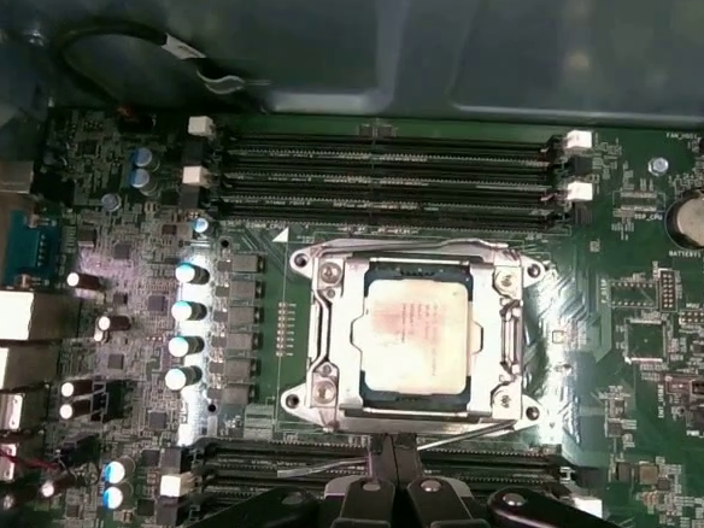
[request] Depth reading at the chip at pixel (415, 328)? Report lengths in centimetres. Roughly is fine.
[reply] 18
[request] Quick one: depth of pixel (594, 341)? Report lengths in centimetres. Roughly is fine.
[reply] 19
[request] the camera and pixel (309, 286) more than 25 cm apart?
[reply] no
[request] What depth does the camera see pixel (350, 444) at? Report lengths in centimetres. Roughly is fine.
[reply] 19
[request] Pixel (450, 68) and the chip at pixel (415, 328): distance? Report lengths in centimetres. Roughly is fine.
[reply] 10
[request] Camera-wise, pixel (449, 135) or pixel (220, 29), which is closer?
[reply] pixel (220, 29)
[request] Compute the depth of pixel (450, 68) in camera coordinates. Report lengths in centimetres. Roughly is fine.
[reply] 17
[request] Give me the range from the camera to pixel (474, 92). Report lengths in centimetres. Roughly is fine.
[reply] 18
